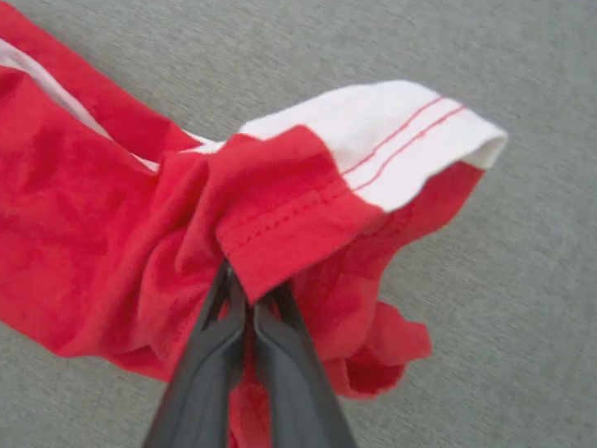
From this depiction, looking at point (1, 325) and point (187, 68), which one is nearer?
point (1, 325)

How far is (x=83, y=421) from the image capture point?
0.181 metres

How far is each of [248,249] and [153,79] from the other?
16.6 cm

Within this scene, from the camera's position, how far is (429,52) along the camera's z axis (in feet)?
0.789

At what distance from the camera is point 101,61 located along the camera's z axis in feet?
0.701

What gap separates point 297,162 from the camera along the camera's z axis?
95 mm

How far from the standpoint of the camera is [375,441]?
188 mm

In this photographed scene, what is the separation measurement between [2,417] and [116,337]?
0.095m

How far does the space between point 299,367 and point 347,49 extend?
0.679 ft

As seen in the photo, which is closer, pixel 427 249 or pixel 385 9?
pixel 427 249

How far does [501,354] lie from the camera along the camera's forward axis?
7.94 inches

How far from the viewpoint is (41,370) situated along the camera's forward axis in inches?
7.22

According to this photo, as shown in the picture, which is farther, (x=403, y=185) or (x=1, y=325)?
(x=1, y=325)

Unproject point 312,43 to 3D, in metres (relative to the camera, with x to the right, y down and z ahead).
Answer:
(0.007, -0.104, 0.232)

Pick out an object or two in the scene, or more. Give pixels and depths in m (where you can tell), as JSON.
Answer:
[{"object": "shorts", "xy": [56, 203], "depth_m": 0.172}, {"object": "white band", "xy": [385, 136]}]

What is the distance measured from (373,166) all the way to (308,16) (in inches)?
7.02

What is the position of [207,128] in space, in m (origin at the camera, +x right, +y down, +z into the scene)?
(-0.049, -0.051, 0.211)

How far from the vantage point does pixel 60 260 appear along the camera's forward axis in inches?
6.69
